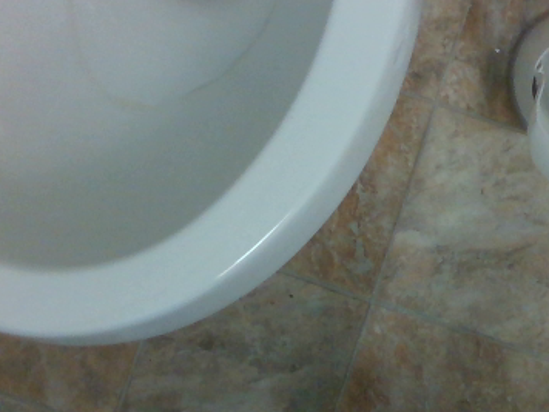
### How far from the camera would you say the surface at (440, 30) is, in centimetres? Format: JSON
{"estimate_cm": 89.4}

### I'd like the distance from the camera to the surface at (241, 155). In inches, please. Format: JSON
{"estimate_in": 24.1}

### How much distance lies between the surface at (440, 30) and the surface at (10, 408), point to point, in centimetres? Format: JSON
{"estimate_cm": 55.3}

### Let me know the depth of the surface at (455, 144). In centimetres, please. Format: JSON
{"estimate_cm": 89.2}

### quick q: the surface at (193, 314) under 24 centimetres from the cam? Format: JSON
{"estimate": false}

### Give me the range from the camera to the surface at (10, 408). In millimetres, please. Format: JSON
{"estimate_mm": 921}

